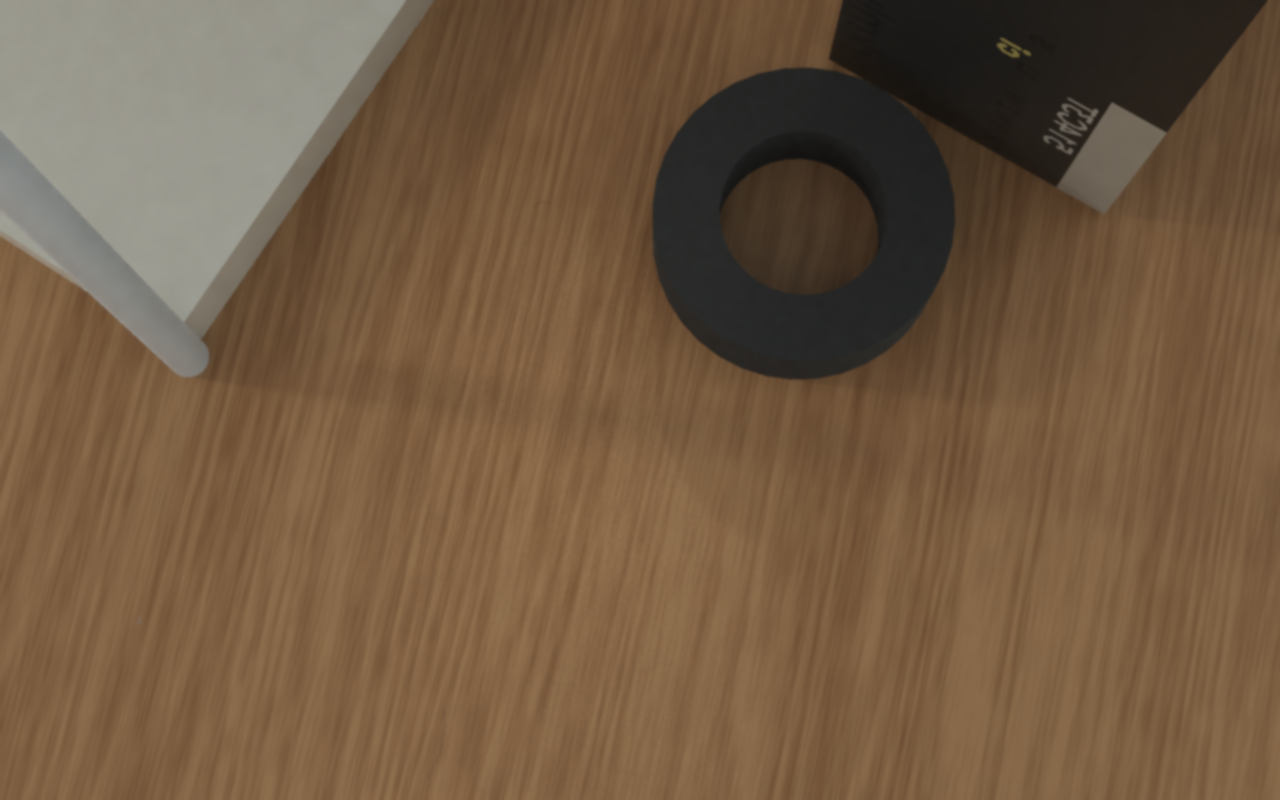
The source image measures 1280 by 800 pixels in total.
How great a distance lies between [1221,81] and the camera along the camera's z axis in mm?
458

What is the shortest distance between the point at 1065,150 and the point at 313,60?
14.5cm

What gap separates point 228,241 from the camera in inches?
17.18

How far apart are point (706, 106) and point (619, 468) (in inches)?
2.83

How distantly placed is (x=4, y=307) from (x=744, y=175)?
5.84 inches

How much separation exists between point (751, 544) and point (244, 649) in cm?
9.9

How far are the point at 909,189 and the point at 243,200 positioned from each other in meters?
0.13

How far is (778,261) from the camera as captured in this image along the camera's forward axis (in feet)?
1.48

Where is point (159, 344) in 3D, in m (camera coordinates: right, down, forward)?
(-0.088, -0.010, 0.418)

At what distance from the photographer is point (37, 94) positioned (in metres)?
0.44

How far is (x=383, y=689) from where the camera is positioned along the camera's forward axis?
43.8 centimetres

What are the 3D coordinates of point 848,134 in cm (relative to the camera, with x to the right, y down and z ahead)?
(4.0, -5.1, 43.7)

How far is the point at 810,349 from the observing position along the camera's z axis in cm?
43.0

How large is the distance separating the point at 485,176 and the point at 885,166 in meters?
0.08

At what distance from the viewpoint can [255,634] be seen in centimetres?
44.0

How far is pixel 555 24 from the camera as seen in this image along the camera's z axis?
1.512 feet

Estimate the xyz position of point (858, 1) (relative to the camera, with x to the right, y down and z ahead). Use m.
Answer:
(0.040, -0.073, 0.421)

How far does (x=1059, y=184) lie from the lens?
0.45 m
